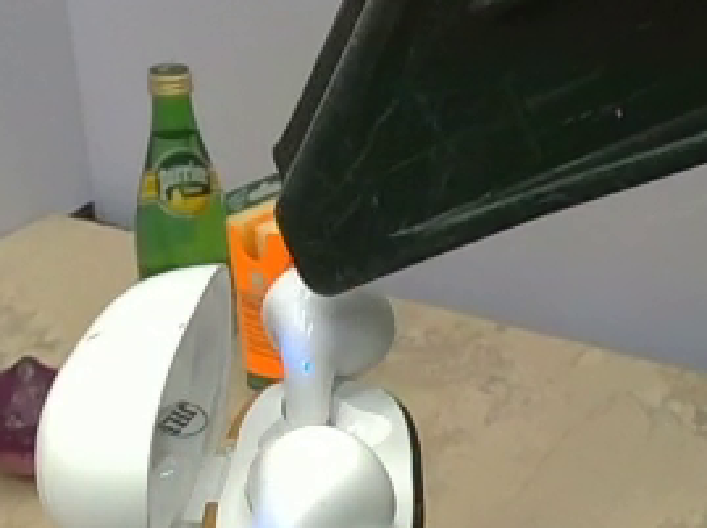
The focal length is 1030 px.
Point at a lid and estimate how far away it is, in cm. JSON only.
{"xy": [137, 397], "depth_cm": 9.6}
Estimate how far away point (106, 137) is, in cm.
92.2
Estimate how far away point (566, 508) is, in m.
0.571
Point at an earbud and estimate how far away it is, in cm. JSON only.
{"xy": [332, 337], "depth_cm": 12.2}
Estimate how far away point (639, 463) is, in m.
0.606
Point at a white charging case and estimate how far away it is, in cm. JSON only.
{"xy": [137, 461], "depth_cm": 9.2}
